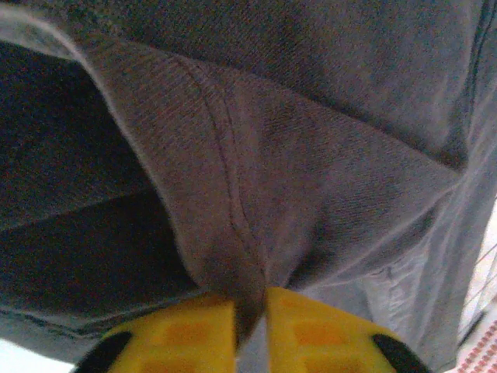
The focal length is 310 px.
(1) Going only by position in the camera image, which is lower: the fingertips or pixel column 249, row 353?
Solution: Pixel column 249, row 353.
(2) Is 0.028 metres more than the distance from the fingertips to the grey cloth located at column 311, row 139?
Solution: No.
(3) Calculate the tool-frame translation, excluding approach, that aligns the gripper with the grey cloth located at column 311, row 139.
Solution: Right: 0.017 metres, up: 0.045 metres.
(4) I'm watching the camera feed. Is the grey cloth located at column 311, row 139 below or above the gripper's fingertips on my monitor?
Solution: Above.
